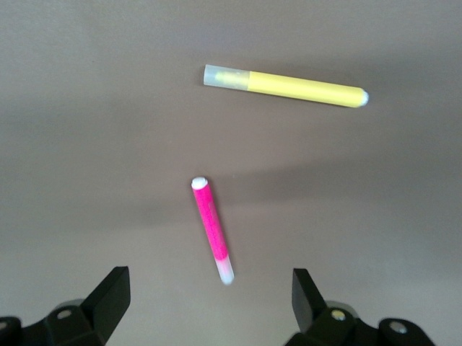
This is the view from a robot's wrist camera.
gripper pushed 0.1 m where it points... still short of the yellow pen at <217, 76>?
no
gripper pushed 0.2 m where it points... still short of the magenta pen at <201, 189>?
no
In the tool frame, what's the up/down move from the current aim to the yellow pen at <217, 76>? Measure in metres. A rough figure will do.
up 0.13 m
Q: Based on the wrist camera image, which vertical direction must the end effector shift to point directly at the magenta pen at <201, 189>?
up
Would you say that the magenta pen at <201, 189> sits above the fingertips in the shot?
yes
